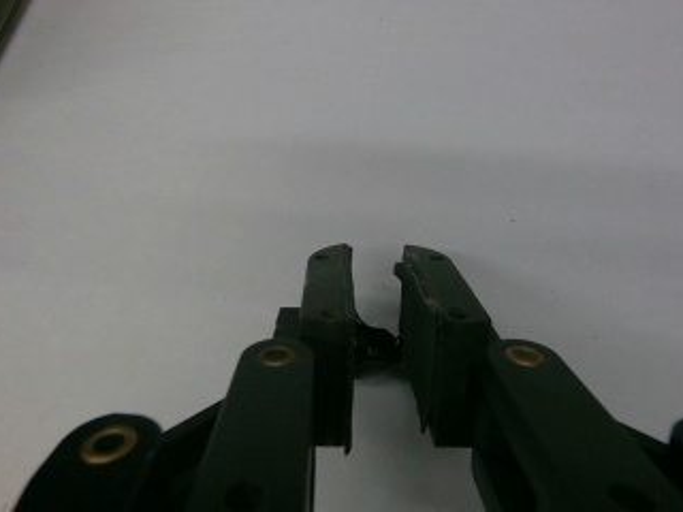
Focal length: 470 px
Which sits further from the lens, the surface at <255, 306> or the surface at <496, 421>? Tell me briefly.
Probably the surface at <255, 306>.
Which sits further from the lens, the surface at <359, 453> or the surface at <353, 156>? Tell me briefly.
Probably the surface at <353, 156>.
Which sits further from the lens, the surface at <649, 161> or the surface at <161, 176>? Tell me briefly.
Probably the surface at <161, 176>.
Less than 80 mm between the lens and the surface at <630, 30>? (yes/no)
no
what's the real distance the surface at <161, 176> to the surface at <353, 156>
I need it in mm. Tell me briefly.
59 mm or so.
